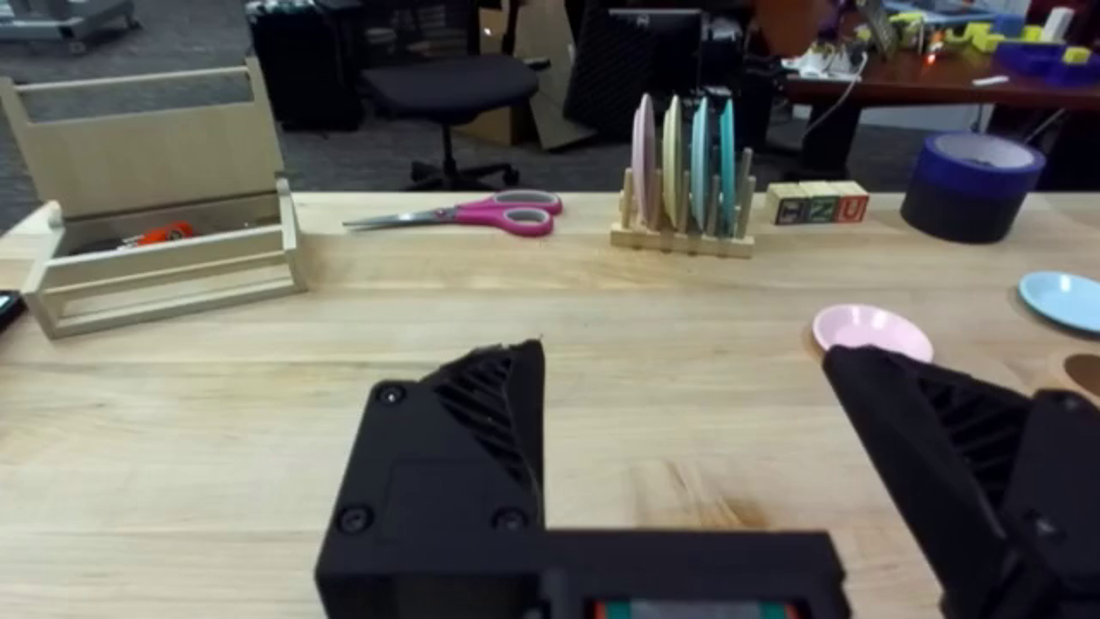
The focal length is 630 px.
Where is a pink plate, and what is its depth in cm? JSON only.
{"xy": [849, 325], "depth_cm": 47.0}
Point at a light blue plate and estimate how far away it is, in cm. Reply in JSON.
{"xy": [1059, 294], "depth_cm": 50.6}
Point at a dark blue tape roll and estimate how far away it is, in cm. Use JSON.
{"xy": [983, 165], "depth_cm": 54.2}
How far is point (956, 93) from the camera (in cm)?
129.9
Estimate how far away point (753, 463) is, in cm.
37.3
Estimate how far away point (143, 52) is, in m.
3.874
